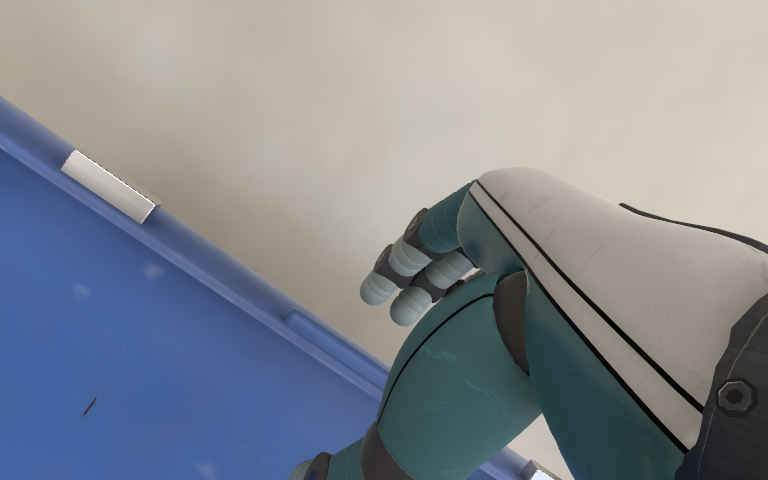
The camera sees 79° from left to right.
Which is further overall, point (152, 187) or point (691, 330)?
point (152, 187)

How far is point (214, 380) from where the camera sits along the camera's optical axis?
0.229 metres

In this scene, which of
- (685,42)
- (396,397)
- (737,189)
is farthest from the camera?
(737,189)

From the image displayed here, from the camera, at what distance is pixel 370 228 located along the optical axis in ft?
1.034

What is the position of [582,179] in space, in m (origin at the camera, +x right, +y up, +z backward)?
(0.127, 0.039, -0.301)

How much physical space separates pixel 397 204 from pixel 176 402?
170 millimetres

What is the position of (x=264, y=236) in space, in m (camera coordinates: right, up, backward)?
(-0.081, 0.002, -0.318)

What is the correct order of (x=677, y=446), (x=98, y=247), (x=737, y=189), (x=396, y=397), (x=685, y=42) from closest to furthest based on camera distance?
(x=677, y=446) < (x=396, y=397) < (x=98, y=247) < (x=685, y=42) < (x=737, y=189)

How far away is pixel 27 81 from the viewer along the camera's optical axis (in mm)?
280

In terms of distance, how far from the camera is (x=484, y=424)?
89mm

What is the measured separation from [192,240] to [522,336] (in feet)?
0.491

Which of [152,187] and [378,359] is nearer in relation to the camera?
[378,359]

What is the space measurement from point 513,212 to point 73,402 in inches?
8.95

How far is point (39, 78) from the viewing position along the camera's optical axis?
0.915 ft

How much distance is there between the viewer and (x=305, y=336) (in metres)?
0.180

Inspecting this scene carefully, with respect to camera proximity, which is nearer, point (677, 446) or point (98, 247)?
point (677, 446)

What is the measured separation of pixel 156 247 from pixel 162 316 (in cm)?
6.9

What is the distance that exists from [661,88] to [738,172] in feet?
0.260

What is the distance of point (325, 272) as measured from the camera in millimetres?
329

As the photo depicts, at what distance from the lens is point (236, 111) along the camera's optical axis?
286mm

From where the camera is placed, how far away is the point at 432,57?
0.272 m

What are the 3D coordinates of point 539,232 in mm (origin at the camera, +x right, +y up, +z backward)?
(30, 1, -91)

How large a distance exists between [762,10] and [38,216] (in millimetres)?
385
